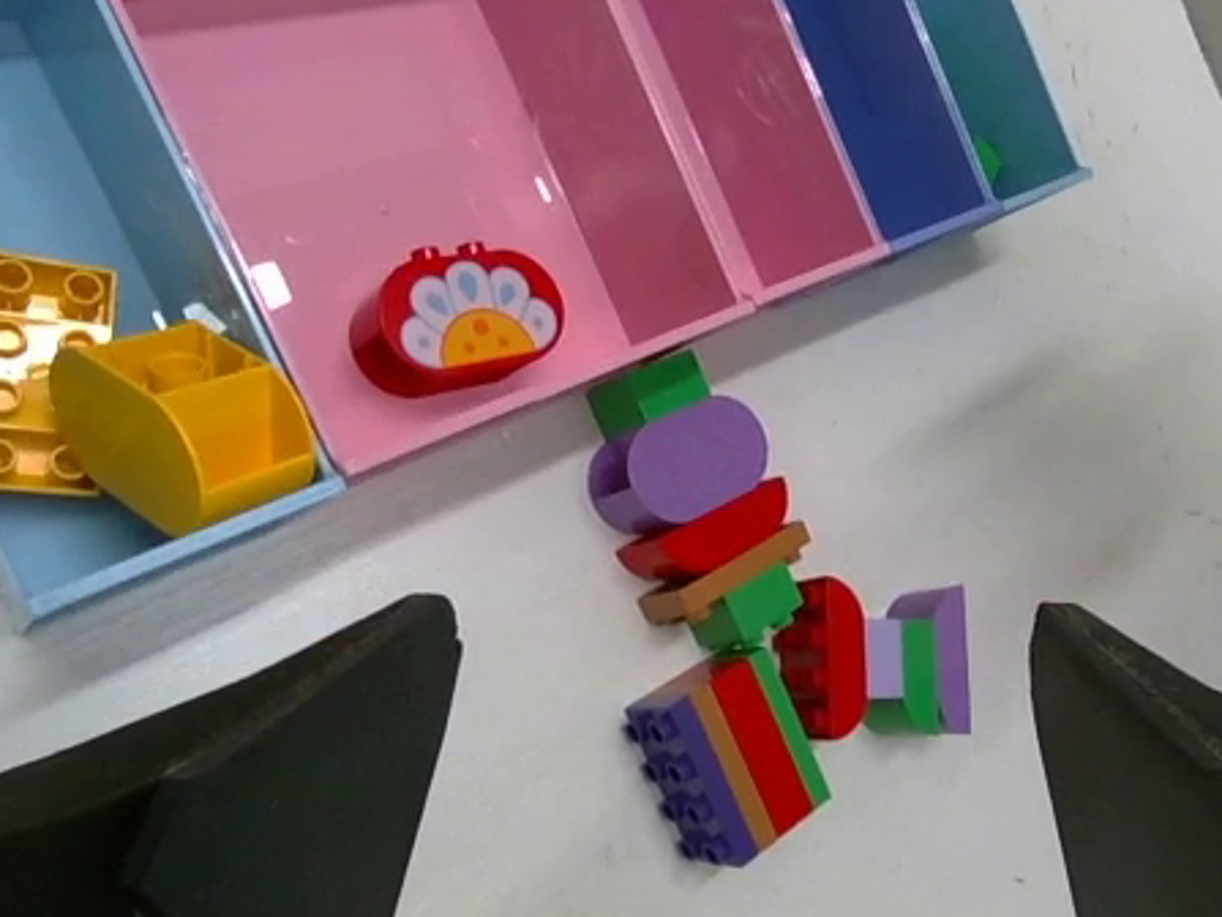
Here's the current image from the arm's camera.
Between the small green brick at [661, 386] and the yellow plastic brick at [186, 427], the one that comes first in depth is the yellow plastic brick.
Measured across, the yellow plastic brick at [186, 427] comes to 5.8 cm.
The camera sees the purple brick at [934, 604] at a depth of 46.2 cm.
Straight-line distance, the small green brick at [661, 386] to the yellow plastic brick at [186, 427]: 17.2 cm.
